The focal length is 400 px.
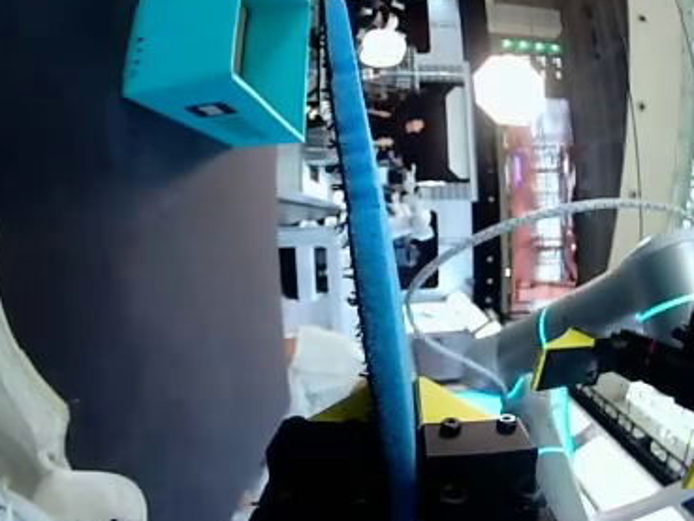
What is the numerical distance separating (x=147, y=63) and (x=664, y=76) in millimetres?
5992

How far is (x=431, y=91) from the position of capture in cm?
632.2

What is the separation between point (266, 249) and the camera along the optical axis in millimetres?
931

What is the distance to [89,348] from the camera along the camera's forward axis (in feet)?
1.07

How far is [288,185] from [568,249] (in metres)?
5.28

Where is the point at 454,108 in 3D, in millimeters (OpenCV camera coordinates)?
(1823, -2649, 6382)

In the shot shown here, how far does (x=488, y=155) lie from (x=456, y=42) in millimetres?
2207

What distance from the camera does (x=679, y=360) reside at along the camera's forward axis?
158 mm

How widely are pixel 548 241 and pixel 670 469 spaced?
4185mm

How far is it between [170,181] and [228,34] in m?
0.23

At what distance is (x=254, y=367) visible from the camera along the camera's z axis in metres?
0.82

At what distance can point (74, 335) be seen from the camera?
0.998ft

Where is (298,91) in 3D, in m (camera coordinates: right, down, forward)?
(-0.099, -0.311, 0.693)

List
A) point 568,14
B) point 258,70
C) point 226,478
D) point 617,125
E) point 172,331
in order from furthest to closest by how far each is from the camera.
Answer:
point 568,14
point 617,125
point 258,70
point 226,478
point 172,331

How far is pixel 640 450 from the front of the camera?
379.0cm

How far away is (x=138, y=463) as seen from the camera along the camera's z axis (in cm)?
37.1

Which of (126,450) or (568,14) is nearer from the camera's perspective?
(126,450)

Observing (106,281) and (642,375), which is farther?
(106,281)

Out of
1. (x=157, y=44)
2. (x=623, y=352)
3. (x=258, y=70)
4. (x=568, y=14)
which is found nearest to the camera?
(x=623, y=352)

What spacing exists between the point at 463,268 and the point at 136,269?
698.5cm

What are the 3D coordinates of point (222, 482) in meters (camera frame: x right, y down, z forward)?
(-0.221, 0.374, 0.577)

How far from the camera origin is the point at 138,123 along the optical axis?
0.40 metres

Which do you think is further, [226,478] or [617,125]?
[617,125]
